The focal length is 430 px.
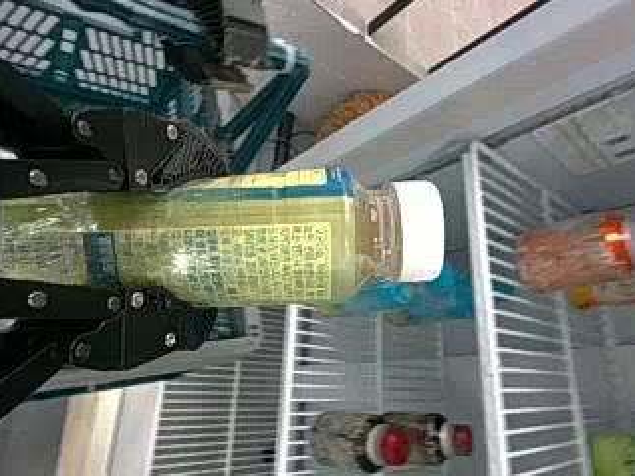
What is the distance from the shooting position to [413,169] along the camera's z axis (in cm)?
51.4

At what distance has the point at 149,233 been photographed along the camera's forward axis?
15.4 cm

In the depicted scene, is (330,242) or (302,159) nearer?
(330,242)

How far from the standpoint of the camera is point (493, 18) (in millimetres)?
1870

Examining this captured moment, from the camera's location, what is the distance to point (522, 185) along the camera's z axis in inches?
19.73

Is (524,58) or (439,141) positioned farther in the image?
(439,141)

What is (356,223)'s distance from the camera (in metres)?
0.152

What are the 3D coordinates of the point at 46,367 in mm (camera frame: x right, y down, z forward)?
(-71, 34, 121)

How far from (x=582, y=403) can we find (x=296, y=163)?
20.48 inches

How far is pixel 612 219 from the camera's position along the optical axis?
1.189ft

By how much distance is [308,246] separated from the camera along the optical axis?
151 mm

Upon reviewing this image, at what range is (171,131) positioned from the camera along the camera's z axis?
0.154 meters

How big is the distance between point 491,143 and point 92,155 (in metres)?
0.413

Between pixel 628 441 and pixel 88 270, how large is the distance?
1.643 ft

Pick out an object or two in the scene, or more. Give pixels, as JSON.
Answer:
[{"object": "basket", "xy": [112, 48]}]

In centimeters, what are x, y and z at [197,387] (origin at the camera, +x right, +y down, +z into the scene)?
(-25.5, 32.2, 95.3)

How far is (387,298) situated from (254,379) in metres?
0.633
